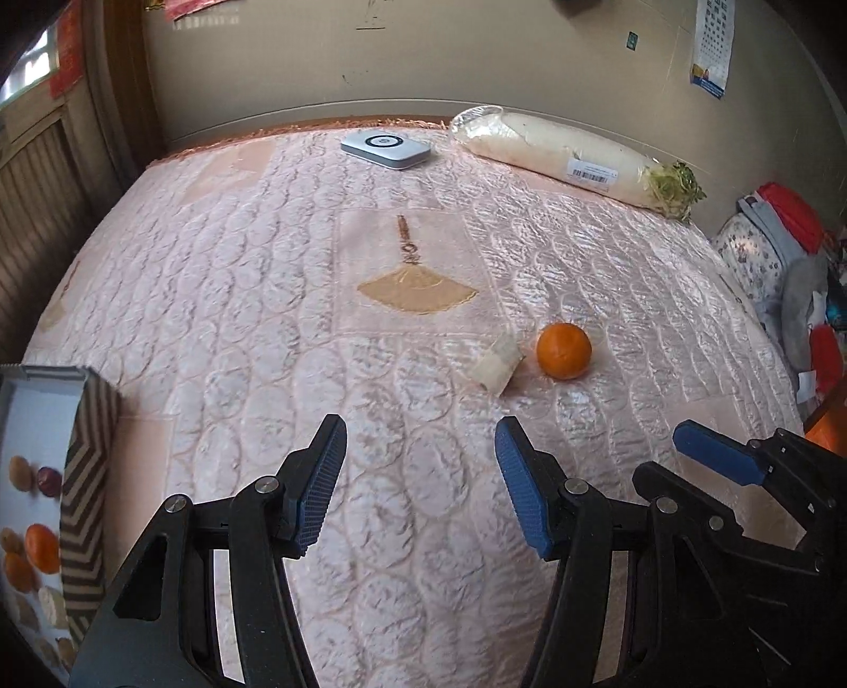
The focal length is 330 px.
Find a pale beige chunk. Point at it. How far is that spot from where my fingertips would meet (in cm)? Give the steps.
Where the fingertips would meet: pixel (418, 430), depth ≈ 13.1 cm
Pale beige chunk: pixel (498, 367), depth ≈ 15.2 cm
Forward = object depth - fingertip depth = 15.2 - 13.1 = 2.1 cm
Right of the fingertips ≈ 3.8 cm
Down from the fingertips ≈ -2.5 cm
Distance = sqrt(forward^2 + right^2 + down^2) = sqrt(2.1^2 + 3.8^2 + (-2.5)^2) = 5.0 cm
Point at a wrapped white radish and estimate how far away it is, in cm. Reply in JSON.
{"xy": [572, 156], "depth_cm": 27.9}
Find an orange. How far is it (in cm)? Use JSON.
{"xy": [562, 351], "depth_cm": 16.3}
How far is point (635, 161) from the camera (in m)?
0.27
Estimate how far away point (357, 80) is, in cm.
46.5
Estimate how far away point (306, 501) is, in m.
0.07
